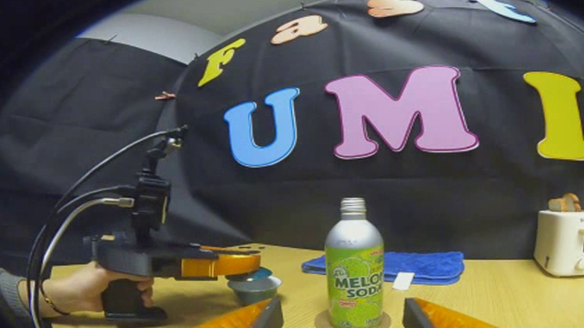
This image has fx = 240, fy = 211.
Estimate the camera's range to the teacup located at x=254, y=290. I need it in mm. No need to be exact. Looks like 267 millimetres.
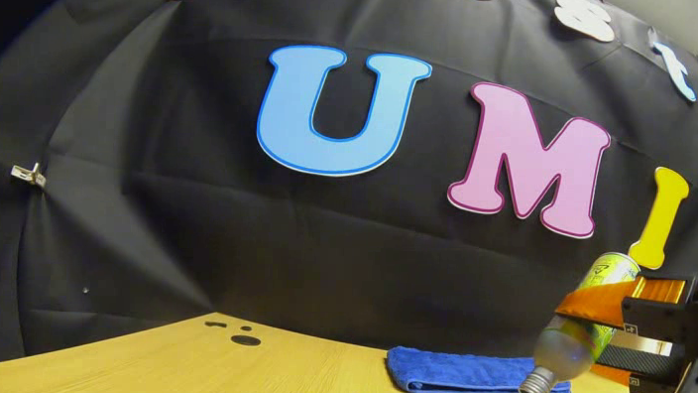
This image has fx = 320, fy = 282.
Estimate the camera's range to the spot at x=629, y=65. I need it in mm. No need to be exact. Looks like 690 millimetres.
